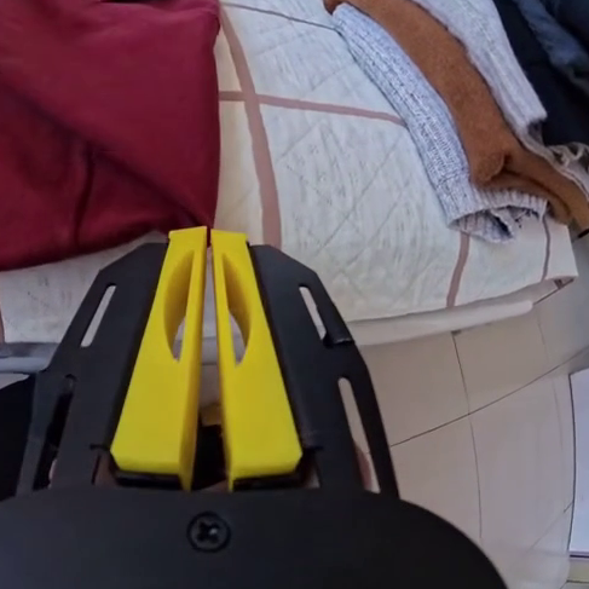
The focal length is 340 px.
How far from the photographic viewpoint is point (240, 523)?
0.047m

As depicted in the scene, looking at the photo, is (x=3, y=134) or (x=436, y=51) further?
(x=436, y=51)

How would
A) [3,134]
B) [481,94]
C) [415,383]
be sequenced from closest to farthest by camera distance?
[3,134] → [481,94] → [415,383]

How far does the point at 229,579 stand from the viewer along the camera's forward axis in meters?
0.040

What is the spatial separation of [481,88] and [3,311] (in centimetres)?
43.5

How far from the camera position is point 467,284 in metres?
0.355

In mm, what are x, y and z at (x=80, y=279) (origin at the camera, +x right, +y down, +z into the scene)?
(-142, -9, 195)

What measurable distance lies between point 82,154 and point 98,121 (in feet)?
0.086

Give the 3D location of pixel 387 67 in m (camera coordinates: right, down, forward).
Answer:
(0.120, -0.255, 0.337)

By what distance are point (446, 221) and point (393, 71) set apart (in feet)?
0.592

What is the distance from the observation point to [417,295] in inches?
12.90

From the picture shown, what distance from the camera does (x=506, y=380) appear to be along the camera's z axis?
1302 mm

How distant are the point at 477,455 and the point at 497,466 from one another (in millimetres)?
155

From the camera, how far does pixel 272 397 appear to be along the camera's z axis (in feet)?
0.239

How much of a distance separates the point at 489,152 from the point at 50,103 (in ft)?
1.129

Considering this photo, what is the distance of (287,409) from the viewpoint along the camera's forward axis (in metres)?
0.072

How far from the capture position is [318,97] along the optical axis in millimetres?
306

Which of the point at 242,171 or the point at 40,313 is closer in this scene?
the point at 40,313

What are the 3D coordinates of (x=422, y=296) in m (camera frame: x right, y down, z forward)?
(0.128, 0.003, 0.332)

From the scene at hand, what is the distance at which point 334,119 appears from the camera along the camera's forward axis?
0.300 m

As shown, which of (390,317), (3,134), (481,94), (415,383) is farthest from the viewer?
(415,383)

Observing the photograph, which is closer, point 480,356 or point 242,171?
point 242,171

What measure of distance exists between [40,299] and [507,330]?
166.3 cm
